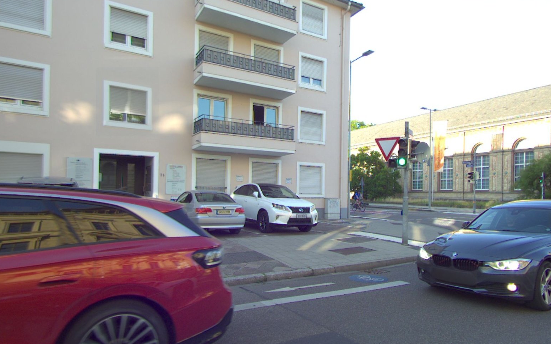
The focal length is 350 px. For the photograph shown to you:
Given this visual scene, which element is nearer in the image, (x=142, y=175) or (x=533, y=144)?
(x=142, y=175)

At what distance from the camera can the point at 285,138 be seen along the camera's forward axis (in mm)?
15876

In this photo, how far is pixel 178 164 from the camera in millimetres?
14604

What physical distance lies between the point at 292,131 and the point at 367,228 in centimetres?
642

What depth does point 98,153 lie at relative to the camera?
48.8 feet

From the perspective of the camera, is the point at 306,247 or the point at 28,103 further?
the point at 28,103

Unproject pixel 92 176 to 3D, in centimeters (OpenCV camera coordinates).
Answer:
(-676, 15, 1297)

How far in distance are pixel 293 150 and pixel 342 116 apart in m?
3.71

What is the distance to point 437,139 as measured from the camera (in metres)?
43.3

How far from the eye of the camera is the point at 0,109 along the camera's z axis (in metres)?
11.7

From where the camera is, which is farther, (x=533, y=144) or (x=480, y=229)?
(x=533, y=144)

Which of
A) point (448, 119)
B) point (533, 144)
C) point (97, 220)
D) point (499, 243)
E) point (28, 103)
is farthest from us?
point (448, 119)

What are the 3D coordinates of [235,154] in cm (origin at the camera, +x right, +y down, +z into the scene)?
(-183, -77, 1590)

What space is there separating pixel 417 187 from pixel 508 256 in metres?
50.8

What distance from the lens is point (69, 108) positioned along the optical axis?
41.6 ft

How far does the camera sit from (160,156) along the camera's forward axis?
46.7 feet

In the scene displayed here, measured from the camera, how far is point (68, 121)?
41.5ft

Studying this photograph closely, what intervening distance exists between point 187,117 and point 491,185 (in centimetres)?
4082

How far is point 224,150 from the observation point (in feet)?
51.4

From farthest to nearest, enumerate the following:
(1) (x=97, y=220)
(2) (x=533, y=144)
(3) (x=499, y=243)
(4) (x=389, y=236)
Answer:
1. (2) (x=533, y=144)
2. (4) (x=389, y=236)
3. (3) (x=499, y=243)
4. (1) (x=97, y=220)

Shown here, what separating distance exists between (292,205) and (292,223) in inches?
22.7

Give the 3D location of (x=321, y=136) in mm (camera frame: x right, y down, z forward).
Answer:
(2424, -1812, 18438)

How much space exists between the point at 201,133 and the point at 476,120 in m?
42.5
